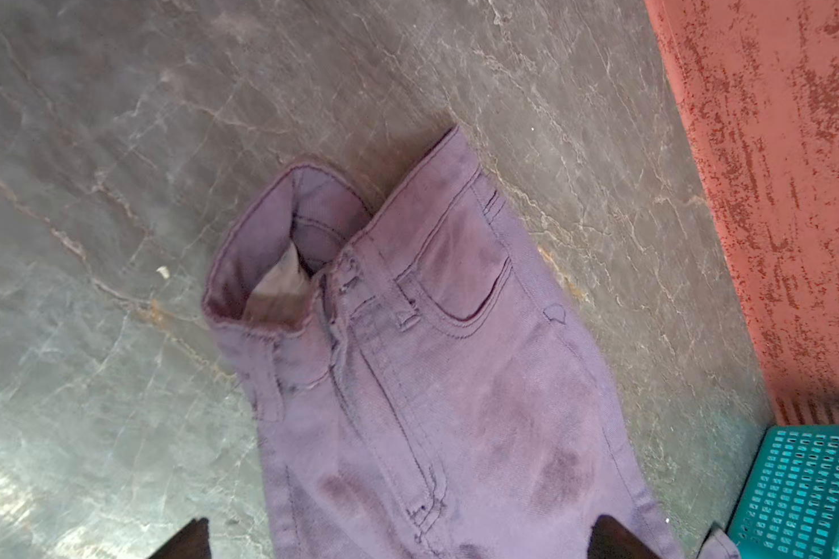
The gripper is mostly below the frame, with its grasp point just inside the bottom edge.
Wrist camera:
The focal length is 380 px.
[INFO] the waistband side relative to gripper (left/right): left
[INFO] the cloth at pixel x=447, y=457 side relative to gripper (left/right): right
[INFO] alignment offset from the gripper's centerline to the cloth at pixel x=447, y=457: right: 3 centimetres and down: 9 centimetres
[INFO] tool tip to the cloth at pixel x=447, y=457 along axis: 11 centimetres
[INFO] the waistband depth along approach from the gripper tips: 12 centimetres
